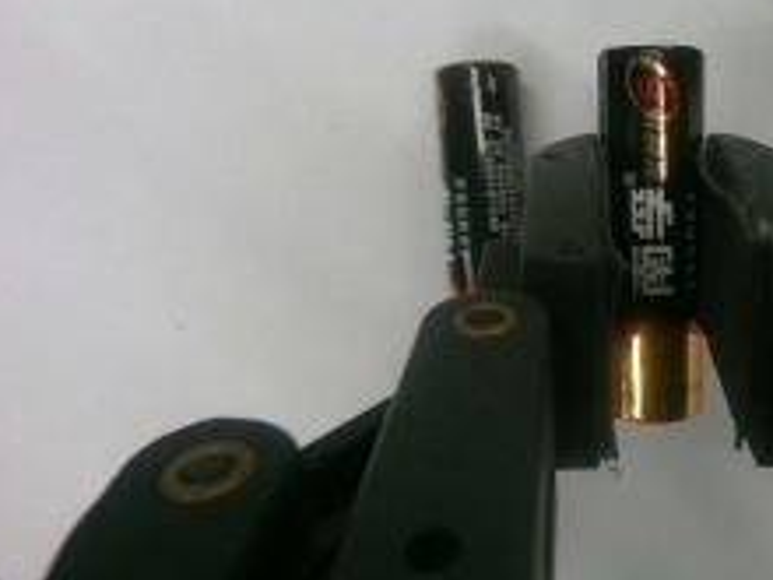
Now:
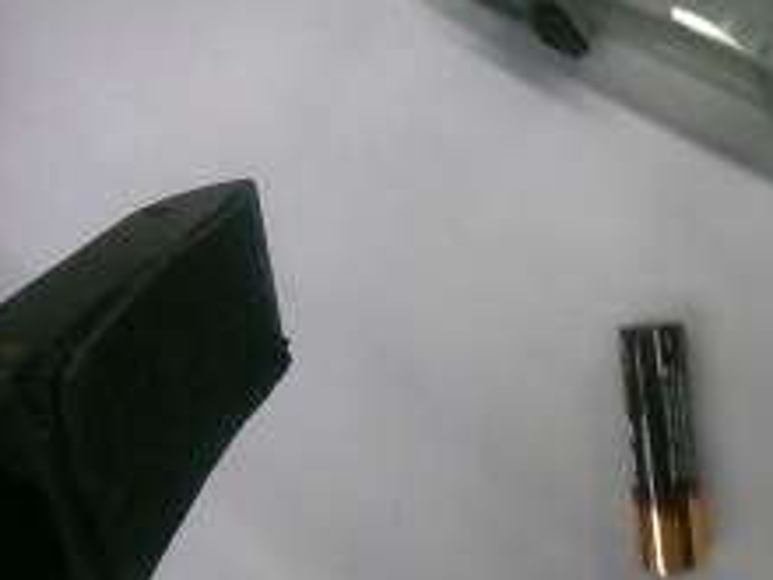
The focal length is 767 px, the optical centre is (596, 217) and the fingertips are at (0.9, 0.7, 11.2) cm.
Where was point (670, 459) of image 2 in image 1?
[491, 229]
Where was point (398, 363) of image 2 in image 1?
[174, 132]
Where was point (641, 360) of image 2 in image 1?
[457, 107]
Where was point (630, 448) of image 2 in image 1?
[445, 218]
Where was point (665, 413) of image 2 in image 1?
[486, 171]
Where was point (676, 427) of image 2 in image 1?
[500, 189]
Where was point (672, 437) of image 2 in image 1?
[495, 202]
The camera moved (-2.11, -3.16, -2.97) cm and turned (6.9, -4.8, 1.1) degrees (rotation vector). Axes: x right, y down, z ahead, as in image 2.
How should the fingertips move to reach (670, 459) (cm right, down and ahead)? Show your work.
Match in image 1: (491, 229)
Lens distortion: small
Corrected for the turn = (491, 229) rotated by (-6.9, 4.8, -1.1) degrees = (556, 323)
Disparity in y = 323 - 459 = -136 px
Pixels from centre = 323 - 217 = 106 px
Depth = (focal length * move down - pixels from centre * move ahead) / disparity = (767 * (-3.16) - 106 * (-2.97)) / (-136) = (-2423.72 - (-314.82)) / (-136) = -2108.9 / (-136) = 15.5 cm
Right of the camera = (x - centre x) * depth / focal length = (670 - 596) * 15.5 / 767 = 1.5 cm
Down from the camera = (y - centre y) * depth / focal length = (459 - 217) * 15.5 / 767 = 4.9 cm
From the fingertips = (right, down, depth) - fingertips = (1.5, 4.9, 15.5) - (0.9, 0.7, 11.2) = (0.6, 4.2, 4.3) cm
Would the fingertips close on that exact spot? no
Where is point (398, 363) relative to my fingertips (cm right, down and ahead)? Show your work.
Match in image 1: (174, 132)
Lens distortion: small
Corrected for the turn = (174, 132) rotated by (-6.9, 4.8, -1.1) degrees = (256, 233)
Disparity in x = 256 - 398 = -142 px
Pixels from centre = 256 - 596 = -340 px
Depth = (focal length * move right - pixels from centre * move ahead) / disparity = (767 * (-2.11) - (-340) * (-2.97)) / (-142) = (-1618.37 - 1009.8) / (-142) = -2628.17 / (-142) = 18.5 cm
Right of the camera = (x - centre x) * depth / focal length = (398 - 596) * 18.5 / 767 = -4.8 cm
Down from the camera = (y - centre y) * depth / focal length = (363 - 217) * 18.5 / 767 = 3.5 cm
From the fingertips = (right, down, depth) - fingertips = (-4.8, 3.5, 18.5) - (0.9, 0.7, 11.2) = (-5.7, 2.8, 7.3) cm
Would the fingertips close on that exact spot? no
